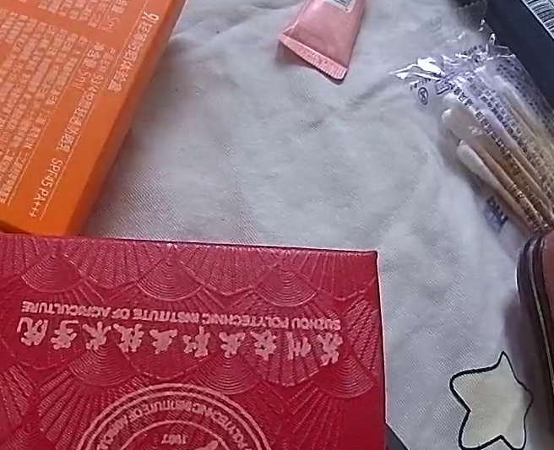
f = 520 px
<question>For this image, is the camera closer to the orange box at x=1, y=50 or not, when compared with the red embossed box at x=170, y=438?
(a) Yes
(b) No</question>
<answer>(b) No</answer>
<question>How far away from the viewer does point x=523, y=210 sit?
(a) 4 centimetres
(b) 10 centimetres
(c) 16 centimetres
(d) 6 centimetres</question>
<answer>(c) 16 centimetres</answer>
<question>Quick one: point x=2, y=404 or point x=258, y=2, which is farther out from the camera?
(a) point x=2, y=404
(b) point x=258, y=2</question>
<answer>(b) point x=258, y=2</answer>
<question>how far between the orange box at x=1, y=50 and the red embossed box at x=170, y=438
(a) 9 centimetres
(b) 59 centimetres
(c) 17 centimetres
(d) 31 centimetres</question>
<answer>(a) 9 centimetres</answer>
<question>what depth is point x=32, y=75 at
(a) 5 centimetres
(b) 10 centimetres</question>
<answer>(b) 10 centimetres</answer>
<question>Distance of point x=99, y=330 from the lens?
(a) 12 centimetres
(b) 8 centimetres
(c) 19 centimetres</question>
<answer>(b) 8 centimetres</answer>
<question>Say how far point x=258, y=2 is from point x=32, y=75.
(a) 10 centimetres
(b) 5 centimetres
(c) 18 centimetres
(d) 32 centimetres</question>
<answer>(a) 10 centimetres</answer>
